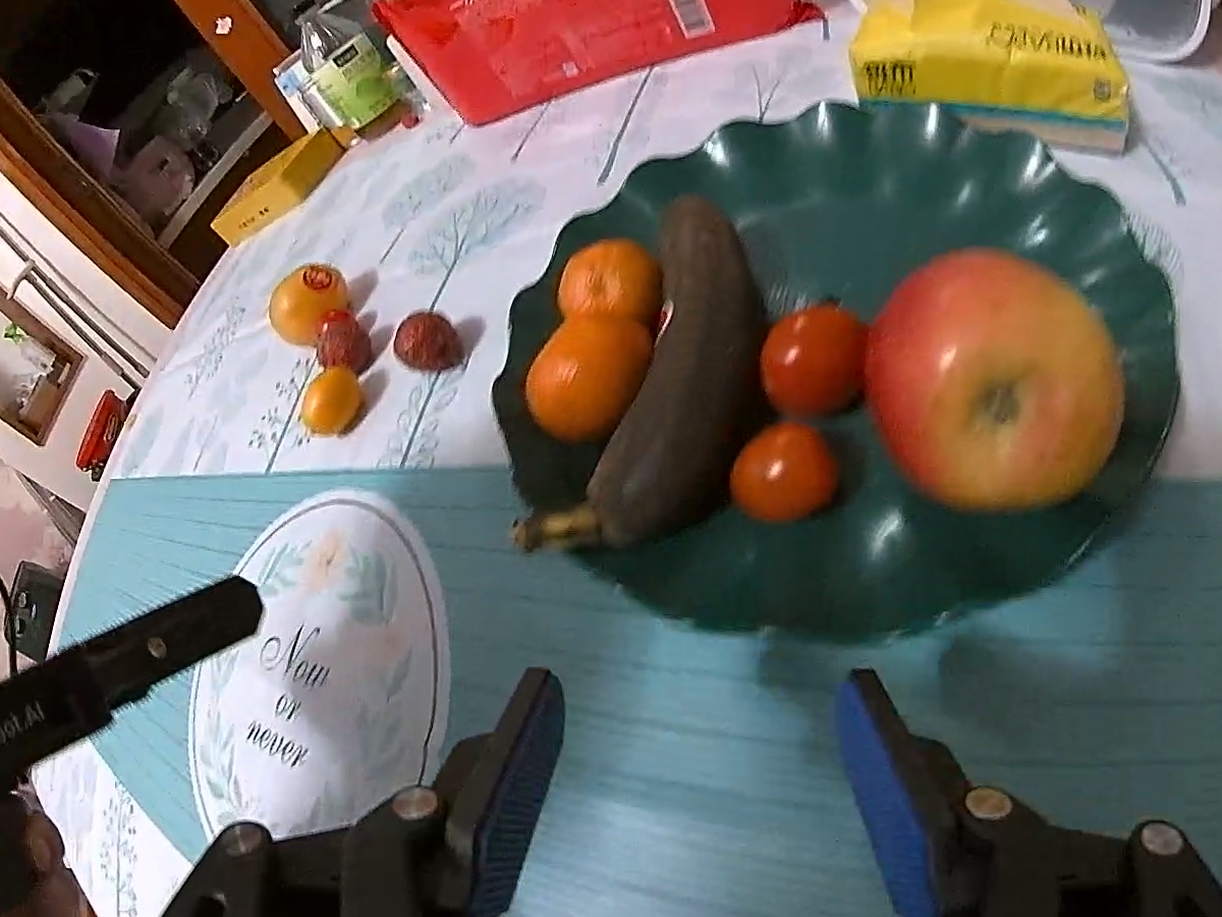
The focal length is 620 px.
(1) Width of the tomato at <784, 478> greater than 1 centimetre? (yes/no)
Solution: yes
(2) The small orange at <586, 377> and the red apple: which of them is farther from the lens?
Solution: the small orange
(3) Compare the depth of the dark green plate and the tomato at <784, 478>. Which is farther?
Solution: the dark green plate
